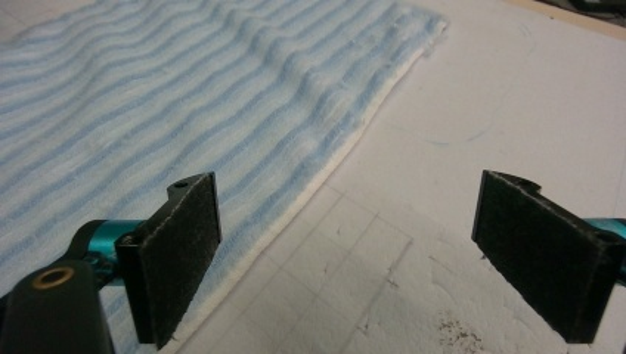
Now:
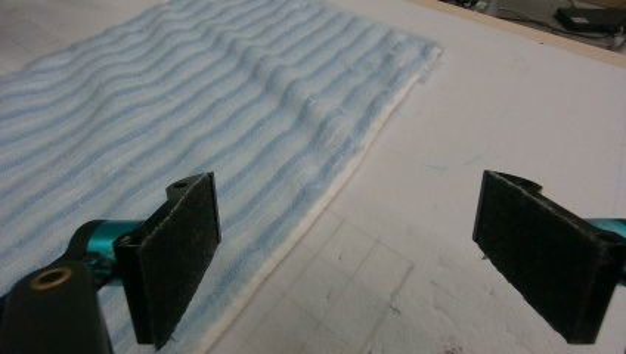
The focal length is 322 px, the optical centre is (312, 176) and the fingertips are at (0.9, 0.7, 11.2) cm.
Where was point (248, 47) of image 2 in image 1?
[247, 19]
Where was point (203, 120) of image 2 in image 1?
[200, 92]
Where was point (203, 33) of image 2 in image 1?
[200, 3]
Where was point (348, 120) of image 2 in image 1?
[349, 94]
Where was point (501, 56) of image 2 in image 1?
[508, 31]
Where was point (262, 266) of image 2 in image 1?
[259, 239]
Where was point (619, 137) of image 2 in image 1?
out of view
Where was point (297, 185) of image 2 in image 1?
[295, 159]
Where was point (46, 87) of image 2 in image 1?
[38, 58]
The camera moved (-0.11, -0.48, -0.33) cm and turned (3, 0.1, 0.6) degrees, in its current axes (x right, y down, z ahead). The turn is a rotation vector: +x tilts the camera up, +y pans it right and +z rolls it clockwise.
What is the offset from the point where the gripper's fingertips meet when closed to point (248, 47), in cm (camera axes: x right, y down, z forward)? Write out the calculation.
In image 1: (247, 19)
Lens distortion: small
Corrected for the turn = (247, 19) rotated by (-3, -0.1, -0.6) degrees = (246, 40)
Disparity in y = 40 - 47 = -7 px, too small to triangulate
Depth: about 26.4 cm
Right of the camera = (x - centre x) * depth / focal length = (248 - 312) * 26.4 / 322 = -5.2 cm
Down from the camera = (y - centre y) * depth / focal length = (47 - 176) * 26.4 / 322 = -10.6 cm
Offset = (right, down, depth) - fingertips = (-5.2, -10.6, 26.4) - (0.9, 0.7, 11.2) = (-6.1, -11.3, 15.2) cm
Between the fingers? no
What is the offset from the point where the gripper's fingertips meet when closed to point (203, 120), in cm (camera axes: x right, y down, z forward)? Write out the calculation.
In image 1: (200, 92)
Lens distortion: small
Corrected for the turn = (200, 92) rotated by (-3, -0.1, -0.6) degrees = (200, 111)
Disparity in y = 111 - 120 = -9 px, too small to triangulate
Depth: about 20.8 cm
Right of the camera = (x - centre x) * depth / focal length = (203 - 312) * 20.8 / 322 = -7.0 cm
Down from the camera = (y - centre y) * depth / focal length = (120 - 176) * 20.8 / 322 = -3.6 cm
Offset = (right, down, depth) - fingertips = (-7.0, -3.6, 20.8) - (0.9, 0.7, 11.2) = (-7.9, -4.3, 9.6) cm
Between the fingers? no
